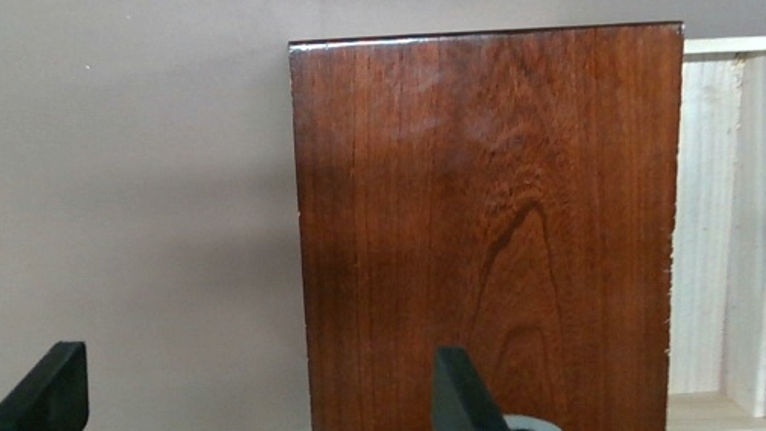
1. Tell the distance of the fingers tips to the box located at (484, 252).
approximately 26.8 cm
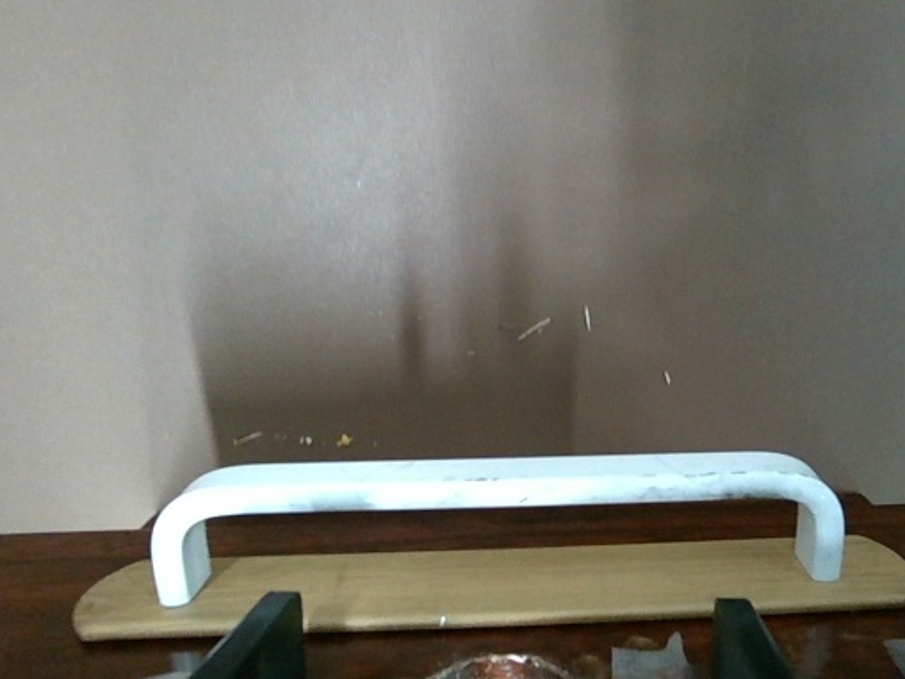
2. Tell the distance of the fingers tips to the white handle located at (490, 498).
approximately 2.8 cm
